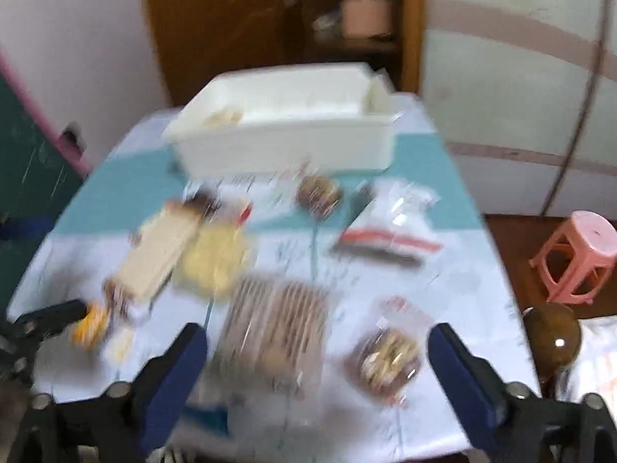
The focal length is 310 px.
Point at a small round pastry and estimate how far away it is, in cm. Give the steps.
Position in the image: (319, 194)
Edge pixels: (306, 210), (330, 178)
Span in the image = √((330 - 306)² + (210 - 178)²) = 40 px
Actual span ≈ 4.8 cm
Distance = focal length × actual span / span in the image = 310 × 4.8 / 40 = 37.2 cm
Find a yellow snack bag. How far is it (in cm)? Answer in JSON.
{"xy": [216, 262], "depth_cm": 28.2}
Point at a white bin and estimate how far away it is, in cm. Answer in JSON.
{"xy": [286, 131], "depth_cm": 34.1}
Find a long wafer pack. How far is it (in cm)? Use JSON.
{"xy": [161, 249], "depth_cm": 29.8}
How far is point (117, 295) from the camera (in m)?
0.27
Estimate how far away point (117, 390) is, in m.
0.07
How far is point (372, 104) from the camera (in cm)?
50.4
